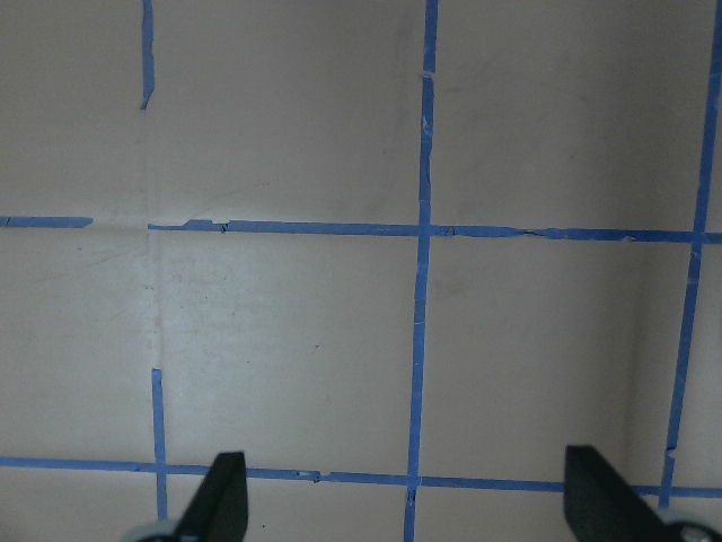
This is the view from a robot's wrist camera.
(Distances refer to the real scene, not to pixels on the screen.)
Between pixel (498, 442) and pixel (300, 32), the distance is 407 mm.
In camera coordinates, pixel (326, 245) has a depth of 471 mm.
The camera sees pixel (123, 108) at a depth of 462 mm.
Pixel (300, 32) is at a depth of 445 mm.
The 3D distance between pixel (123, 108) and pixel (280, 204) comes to 161 mm.
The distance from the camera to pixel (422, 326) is 479 mm.
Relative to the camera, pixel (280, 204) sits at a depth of 468 mm.
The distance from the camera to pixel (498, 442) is 492 mm.
